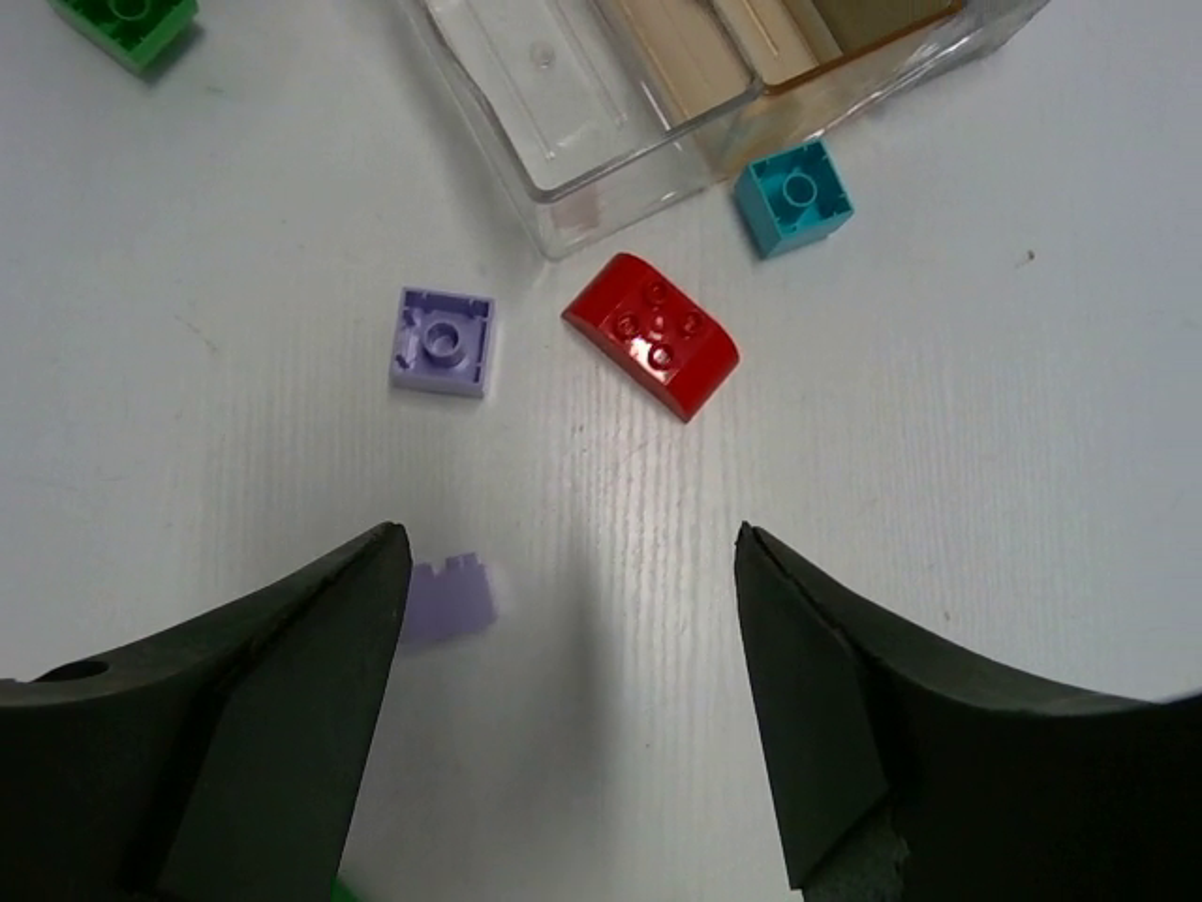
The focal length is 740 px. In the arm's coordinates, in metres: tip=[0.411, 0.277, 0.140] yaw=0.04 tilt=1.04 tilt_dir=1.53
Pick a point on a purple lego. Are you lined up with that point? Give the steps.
Purple lego: pixel (444, 329)
Where the gripper would land if lowered vertically: (537, 554)
Gap right in the picture ≈ -0.035 m
Gap up in the picture ≈ 0.077 m
Picture right, in the arm's axes = (cos(yaw), sin(yaw)) = (cos(0.04), sin(0.04)) = (0.999, 0.040)
Picture up, in the arm's axes = (-sin(yaw), cos(yaw)) = (-0.040, 0.999)
Move = gap right × picture right + gap up × picture up = -0.035 × (0.999, 0.040) + 0.077 × (-0.040, 0.999) = (-0.038, 0.076) m
Target = tip + move = (0.411, 0.277) + (-0.038, 0.076) = (0.373, 0.353) m
Distance to move = √((-0.038)² + 0.076²) = 0.085 m
Lined up (within 0.02 m)? 0.085 ≥ 0.02, so no
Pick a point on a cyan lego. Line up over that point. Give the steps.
Cyan lego: pixel (791, 196)
Where the gripper would land if lowered vertically: (537, 554)
Gap right in the picture ≈ 0.095 m
Gap up in the picture ≈ 0.138 m
Picture right, in the arm's axes = (cos(yaw), sin(yaw)) = (cos(0.04), sin(0.04)) = (0.999, 0.040)
Picture up, in the arm's axes = (-sin(yaw), cos(yaw)) = (-0.040, 0.999)
Move = gap right × picture right + gap up × picture up = 0.095 × (0.999, 0.040) + 0.138 × (-0.040, 0.999) = (0.089, 0.142) m
Target = tip + move = (0.411, 0.277) + (0.089, 0.142) = (0.500, 0.419) m
Distance to move = √(0.089² + 0.142²) = 0.168 m
Lined up before the move (within 0.02 m)? 0.168 ≥ 0.02, so no
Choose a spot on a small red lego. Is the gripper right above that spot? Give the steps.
Small red lego: pixel (631, 311)
Where the gripper would land if lowered vertically: (537, 554)
Gap right in the picture ≈ 0.031 m
Gap up in the picture ≈ 0.087 m
Picture right, in the arm's axes = (cos(yaw), sin(yaw)) = (cos(0.04), sin(0.04)) = (0.999, 0.040)
Picture up, in the arm's axes = (-sin(yaw), cos(yaw)) = (-0.040, 0.999)
Move = gap right × picture right + gap up × picture up = 0.031 × (0.999, 0.040) + 0.087 × (-0.040, 0.999) = (0.027, 0.088) m
Target = tip + move = (0.411, 0.277) + (0.027, 0.088) = (0.438, 0.365) m
Distance to move = √(0.027² + 0.088²) = 0.092 m
Lined up (within 0.02 m)? 0.092 ≥ 0.02, so no
